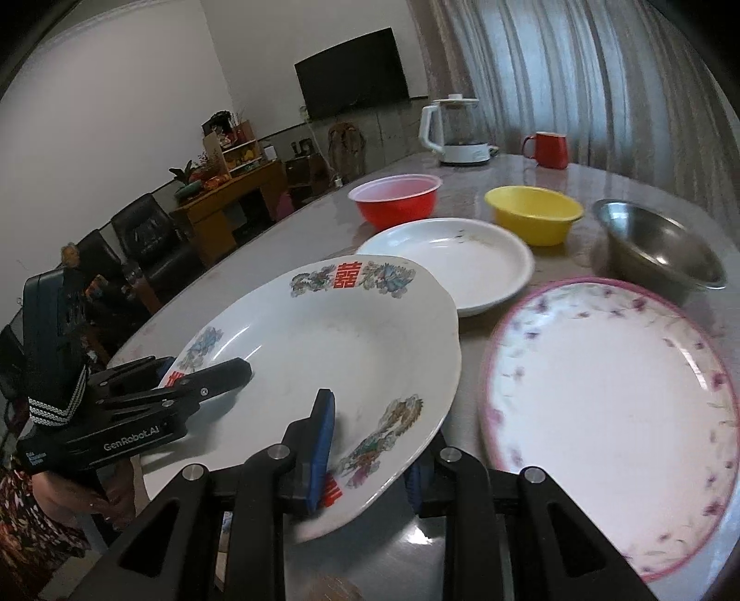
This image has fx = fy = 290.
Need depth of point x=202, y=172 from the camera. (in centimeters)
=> Roughly 224.6 cm.
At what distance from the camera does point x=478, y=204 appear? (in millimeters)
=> Roughly 366 mm.
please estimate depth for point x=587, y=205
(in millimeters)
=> Roughly 322 mm.
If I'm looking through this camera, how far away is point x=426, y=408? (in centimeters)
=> Roughly 8.7 cm.
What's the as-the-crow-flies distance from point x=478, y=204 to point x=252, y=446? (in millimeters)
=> Roughly 404 mm.
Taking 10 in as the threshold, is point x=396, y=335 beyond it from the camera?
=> Nope.
